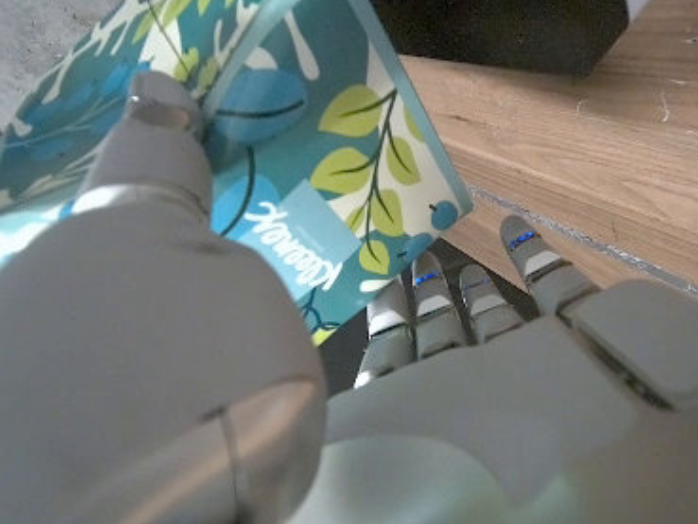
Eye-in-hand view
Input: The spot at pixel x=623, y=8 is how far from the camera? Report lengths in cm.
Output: 11.1 cm.
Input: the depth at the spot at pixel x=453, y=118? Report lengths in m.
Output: 0.407 m.
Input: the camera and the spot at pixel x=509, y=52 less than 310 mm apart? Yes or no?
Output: Yes.
